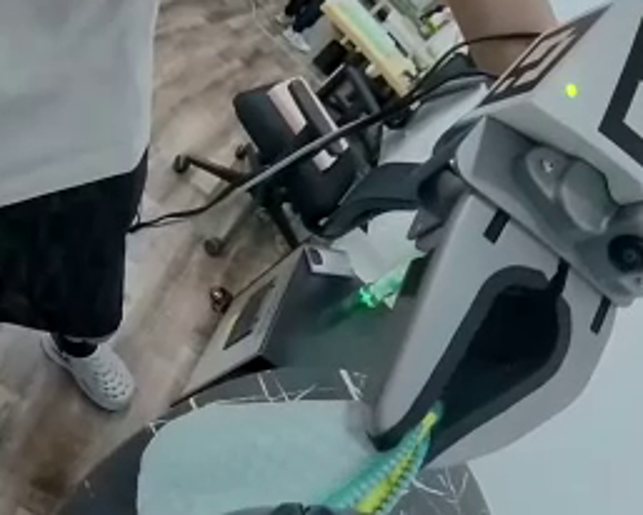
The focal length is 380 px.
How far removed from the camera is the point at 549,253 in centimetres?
14.0

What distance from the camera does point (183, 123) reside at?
5.516ft

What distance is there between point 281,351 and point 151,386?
502 mm

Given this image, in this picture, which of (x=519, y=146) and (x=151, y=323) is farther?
(x=151, y=323)

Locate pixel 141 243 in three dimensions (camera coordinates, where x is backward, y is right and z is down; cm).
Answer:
(-119.8, -59.8, -5.9)

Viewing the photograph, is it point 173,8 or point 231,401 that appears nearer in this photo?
point 231,401

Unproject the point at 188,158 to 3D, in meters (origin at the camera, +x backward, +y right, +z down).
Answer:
(-1.498, -0.531, -0.412)

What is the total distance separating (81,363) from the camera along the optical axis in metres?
0.803

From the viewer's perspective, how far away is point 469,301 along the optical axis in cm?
13.4

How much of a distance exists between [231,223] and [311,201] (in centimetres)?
39.2

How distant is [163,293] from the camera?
1160 millimetres

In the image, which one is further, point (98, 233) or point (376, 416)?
point (98, 233)

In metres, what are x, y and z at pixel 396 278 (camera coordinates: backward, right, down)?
(-0.943, 0.189, 0.051)

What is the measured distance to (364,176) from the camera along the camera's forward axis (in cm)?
155.0

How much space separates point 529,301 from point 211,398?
29.0 cm

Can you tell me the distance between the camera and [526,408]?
0.135 metres

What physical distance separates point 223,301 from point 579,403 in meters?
1.080

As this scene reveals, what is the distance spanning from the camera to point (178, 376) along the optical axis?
1043 millimetres

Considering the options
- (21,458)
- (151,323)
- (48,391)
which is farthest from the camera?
(151,323)

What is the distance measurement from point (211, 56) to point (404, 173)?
1.572 m

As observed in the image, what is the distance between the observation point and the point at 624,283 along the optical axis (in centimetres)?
13.2

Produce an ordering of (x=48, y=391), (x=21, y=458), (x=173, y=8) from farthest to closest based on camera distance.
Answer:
1. (x=173, y=8)
2. (x=48, y=391)
3. (x=21, y=458)

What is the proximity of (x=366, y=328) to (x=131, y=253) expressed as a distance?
78.3 centimetres
